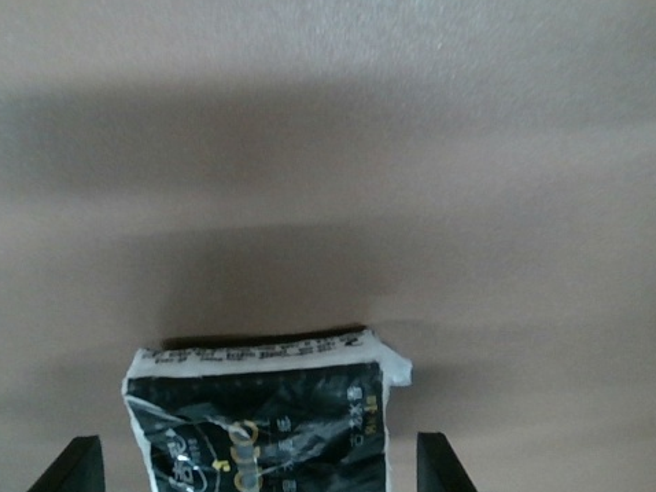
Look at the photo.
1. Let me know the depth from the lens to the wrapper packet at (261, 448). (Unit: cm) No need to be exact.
15 centimeters
